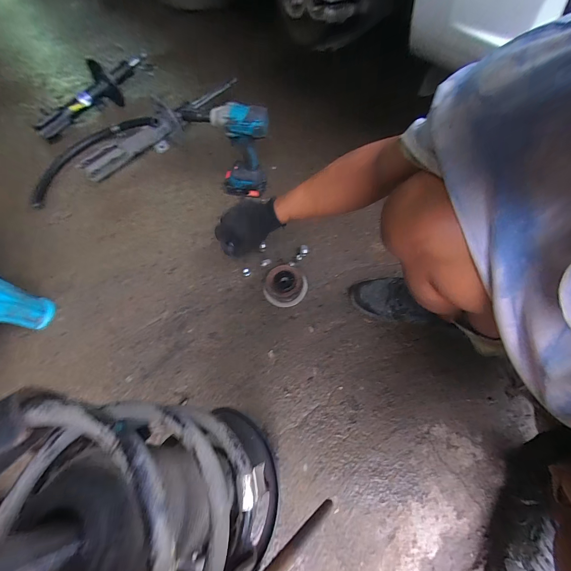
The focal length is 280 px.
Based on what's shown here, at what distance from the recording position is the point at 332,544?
1.523 ft

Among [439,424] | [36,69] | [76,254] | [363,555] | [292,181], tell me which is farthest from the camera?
[36,69]

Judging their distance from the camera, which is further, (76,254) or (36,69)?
(36,69)

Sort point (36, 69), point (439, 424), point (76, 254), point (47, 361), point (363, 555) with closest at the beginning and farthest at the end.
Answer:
point (363, 555) < point (439, 424) < point (47, 361) < point (76, 254) < point (36, 69)

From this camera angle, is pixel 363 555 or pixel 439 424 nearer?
pixel 363 555

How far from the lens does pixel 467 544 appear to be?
463 mm

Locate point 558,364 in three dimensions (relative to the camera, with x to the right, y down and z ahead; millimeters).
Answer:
(219, 64, 227)

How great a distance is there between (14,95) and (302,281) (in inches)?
51.86

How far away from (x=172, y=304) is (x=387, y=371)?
0.504 meters

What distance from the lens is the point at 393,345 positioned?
24.23 inches

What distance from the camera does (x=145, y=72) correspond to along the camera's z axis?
3.241 ft

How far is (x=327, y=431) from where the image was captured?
54.2cm

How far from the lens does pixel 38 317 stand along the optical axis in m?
0.630

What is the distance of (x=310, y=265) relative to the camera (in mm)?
702

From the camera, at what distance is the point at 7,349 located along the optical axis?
2.066 feet

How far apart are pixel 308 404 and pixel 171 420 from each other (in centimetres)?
43.8

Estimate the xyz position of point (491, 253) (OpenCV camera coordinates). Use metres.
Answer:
(0.174, -0.027, 0.238)

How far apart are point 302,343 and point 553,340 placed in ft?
1.441

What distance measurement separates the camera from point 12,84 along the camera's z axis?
103.8 centimetres

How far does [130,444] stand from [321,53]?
923 millimetres

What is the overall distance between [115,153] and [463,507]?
1131 millimetres

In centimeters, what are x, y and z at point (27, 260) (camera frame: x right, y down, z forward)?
(-68.0, -6.7, 74.4)

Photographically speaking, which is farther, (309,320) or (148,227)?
(148,227)
